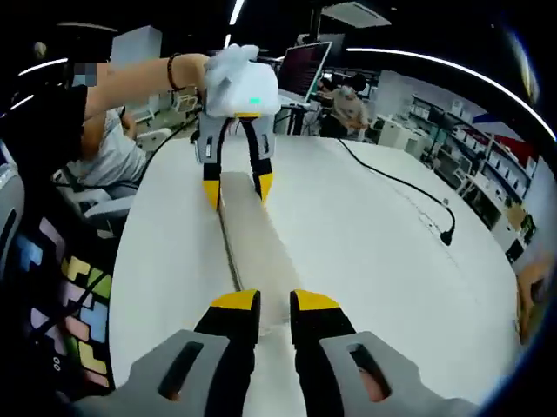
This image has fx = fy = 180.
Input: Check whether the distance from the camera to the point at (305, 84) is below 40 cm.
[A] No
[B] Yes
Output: [A]
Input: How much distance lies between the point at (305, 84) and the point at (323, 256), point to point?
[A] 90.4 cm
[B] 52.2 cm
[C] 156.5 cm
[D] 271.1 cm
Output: [B]
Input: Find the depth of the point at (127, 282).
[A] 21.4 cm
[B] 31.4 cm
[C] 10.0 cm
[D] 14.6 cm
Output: [D]
